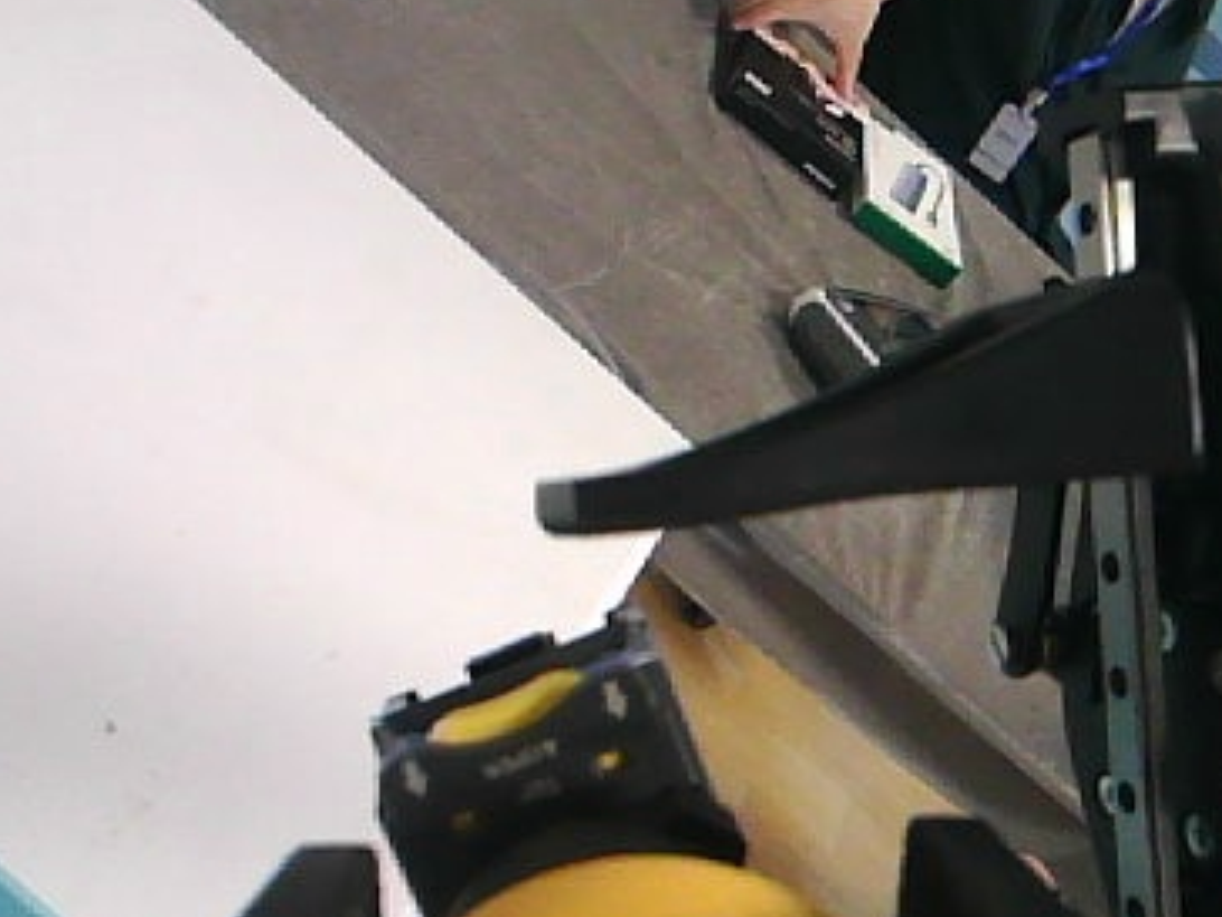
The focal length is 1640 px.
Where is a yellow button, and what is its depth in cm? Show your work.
Location: (535, 700)
Opposite edges: (433, 741), (579, 683)
Apparent span = sqrt((579 - 433)^2 + (741 - 683)^2) = 157 px
Actual span ≈ 1.3 cm
Depth = focal length * actual span / apparent span = 1640 * 1.3 / 157 = 13.6 cm
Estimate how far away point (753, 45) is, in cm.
151.3
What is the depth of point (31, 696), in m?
0.63
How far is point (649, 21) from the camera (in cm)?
143.6
